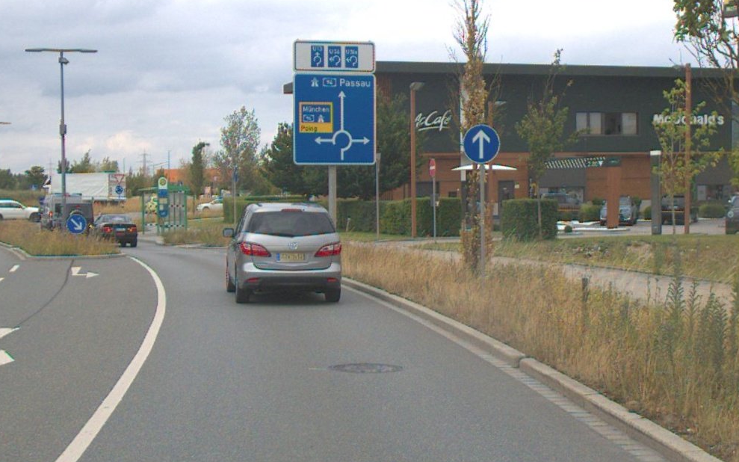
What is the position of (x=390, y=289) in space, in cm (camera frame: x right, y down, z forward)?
(37, 99, 2154)

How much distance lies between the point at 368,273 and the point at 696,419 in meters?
17.7

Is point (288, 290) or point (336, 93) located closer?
point (288, 290)

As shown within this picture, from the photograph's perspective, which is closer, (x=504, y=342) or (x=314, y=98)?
(x=504, y=342)

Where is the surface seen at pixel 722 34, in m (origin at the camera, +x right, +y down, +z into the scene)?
(2.75, -1.46, 9.39)

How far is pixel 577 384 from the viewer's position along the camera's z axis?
391 inches

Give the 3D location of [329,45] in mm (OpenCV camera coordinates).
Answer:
(-1184, -5273, 35889)

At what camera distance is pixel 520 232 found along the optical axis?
4118cm

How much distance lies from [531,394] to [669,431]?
228cm

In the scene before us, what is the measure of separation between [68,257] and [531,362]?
2798 centimetres

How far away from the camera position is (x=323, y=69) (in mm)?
35869

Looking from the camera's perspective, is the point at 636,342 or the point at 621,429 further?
the point at 636,342

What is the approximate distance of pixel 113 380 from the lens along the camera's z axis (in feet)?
36.3

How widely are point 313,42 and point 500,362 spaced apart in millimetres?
26778

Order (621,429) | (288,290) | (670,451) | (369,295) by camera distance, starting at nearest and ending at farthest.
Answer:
(670,451), (621,429), (288,290), (369,295)

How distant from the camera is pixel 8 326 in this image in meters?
16.3

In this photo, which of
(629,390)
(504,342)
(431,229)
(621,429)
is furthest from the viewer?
(431,229)

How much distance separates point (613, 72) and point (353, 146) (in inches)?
1768

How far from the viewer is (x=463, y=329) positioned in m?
14.8

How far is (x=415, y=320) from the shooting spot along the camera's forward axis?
1704 cm

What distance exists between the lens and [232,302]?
66.8 ft

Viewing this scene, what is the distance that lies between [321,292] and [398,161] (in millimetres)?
37285

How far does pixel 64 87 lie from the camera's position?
43.9 m
